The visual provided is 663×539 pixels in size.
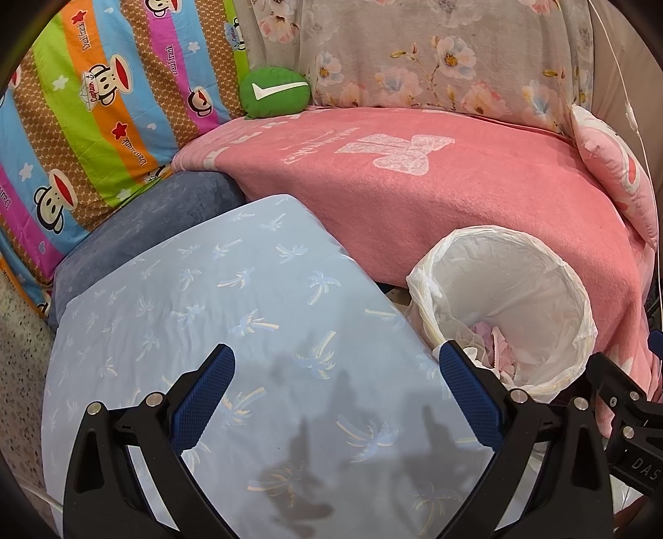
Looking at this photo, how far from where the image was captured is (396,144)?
1.706 feet

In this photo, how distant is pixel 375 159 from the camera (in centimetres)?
45.6

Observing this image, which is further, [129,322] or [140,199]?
[140,199]

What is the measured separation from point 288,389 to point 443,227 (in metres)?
0.33

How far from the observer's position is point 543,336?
0.29 meters

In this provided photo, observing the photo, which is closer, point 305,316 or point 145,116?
point 305,316

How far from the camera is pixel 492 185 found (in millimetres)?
365

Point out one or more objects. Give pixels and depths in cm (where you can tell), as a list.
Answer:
- striped monkey-print quilt (91, 116)
- white tick (274, 91): 96.2 cm
- light blue pillow (232, 332): 26.7 cm
- dark blue cushion (166, 216): 59.7 cm
- pink blanket (456, 199): 35.3 cm
- grey floral cover (435, 54)

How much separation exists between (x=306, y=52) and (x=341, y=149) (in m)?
0.84

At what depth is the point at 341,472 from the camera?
156mm

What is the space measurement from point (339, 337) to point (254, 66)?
4.485 ft

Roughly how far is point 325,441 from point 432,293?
18.1cm

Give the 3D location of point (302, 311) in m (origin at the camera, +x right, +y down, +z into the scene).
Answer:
(-0.038, 0.045, 0.280)

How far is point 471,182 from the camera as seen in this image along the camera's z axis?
0.38 metres

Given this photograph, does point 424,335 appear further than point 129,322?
No

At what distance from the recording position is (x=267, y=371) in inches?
9.00

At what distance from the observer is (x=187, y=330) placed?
0.27 meters

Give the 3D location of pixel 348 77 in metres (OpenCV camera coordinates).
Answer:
(0.048, -0.842, 0.879)
